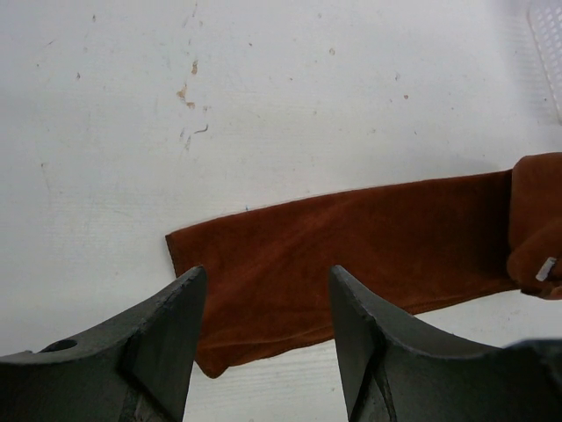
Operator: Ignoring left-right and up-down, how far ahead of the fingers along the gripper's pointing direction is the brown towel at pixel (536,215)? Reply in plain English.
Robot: 7 inches ahead.
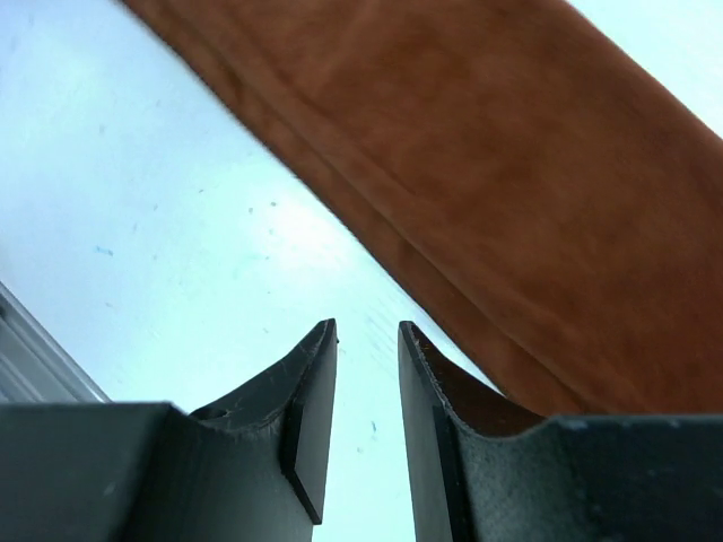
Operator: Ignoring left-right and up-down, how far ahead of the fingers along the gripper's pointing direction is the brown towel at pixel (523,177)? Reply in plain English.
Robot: 4 inches ahead.
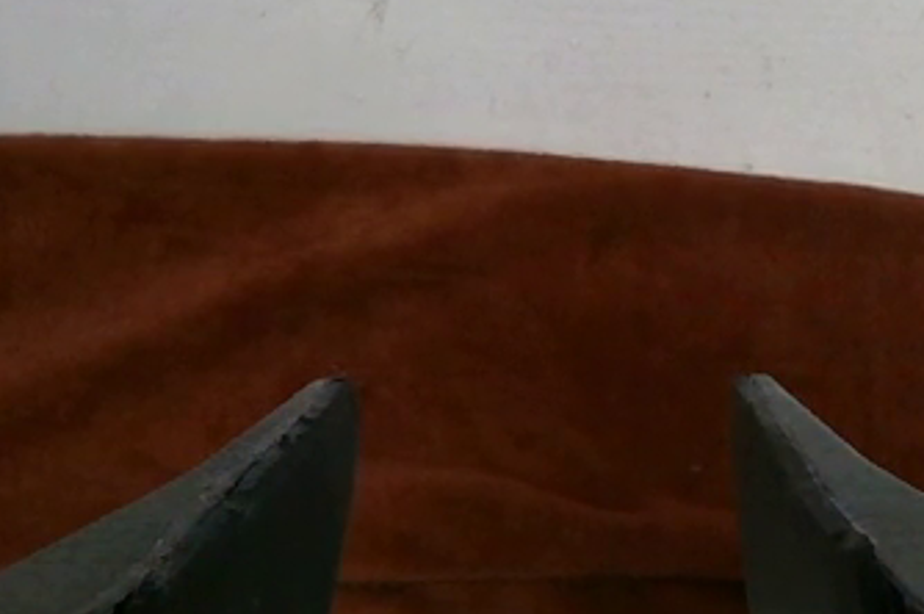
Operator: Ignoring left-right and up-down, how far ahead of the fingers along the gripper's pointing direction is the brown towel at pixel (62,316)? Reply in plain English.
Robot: 4 inches ahead.
